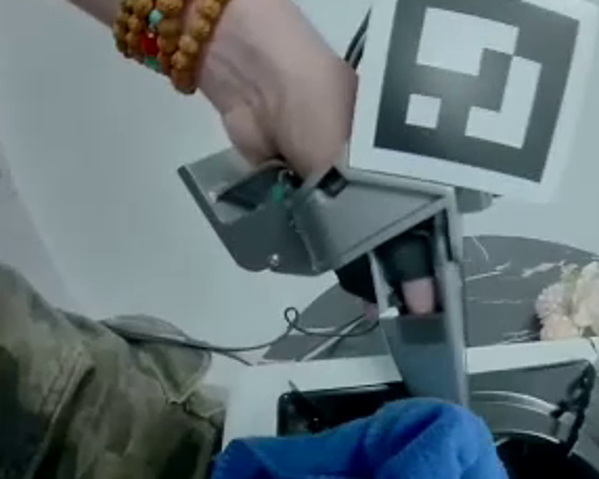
point (503, 76) depth from viewpoint: 3 in
depth at point (430, 337): 5 in
point (595, 360) observed depth: 6 in
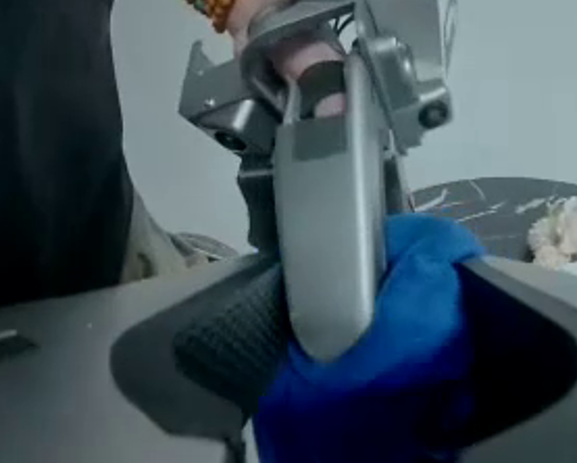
point (211, 288) depth from viewpoint: 4 in
depth at the cloth at (378, 384): 3 in
point (503, 251) observed depth: 14 in
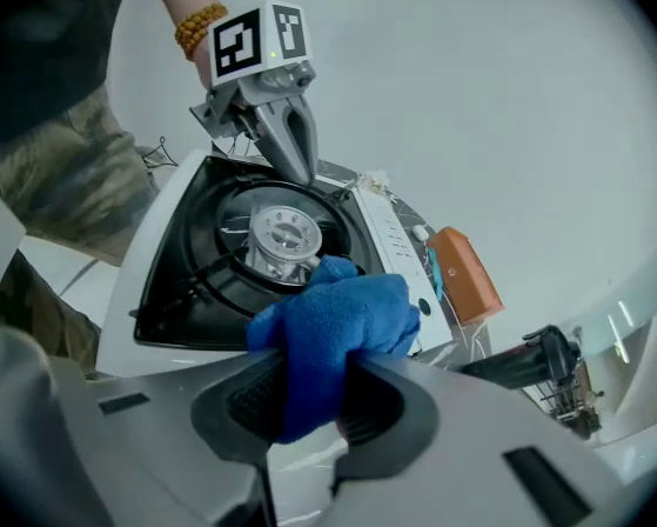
the cloth at (339, 317) depth from viewpoint: 3 in
depth at the silver burner at (283, 237): 6 in
point (288, 358) observed depth: 3 in
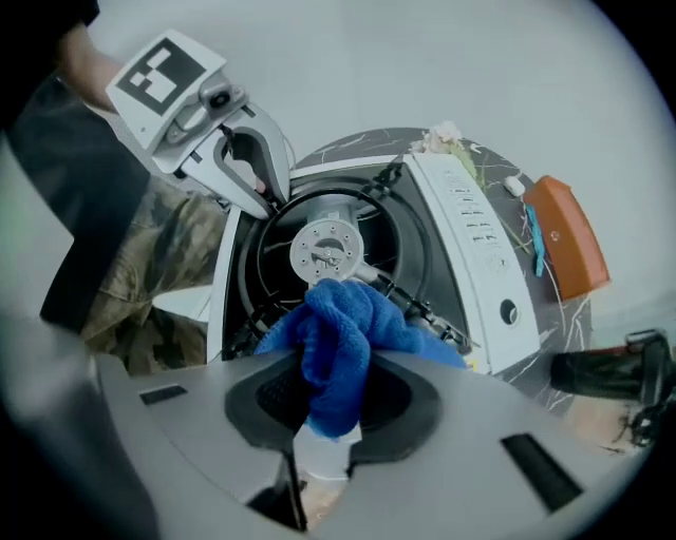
the burner at (329, 250) depth from viewpoint: 6 in
depth at point (394, 349): 4 in
point (381, 173) observed depth: 7 in
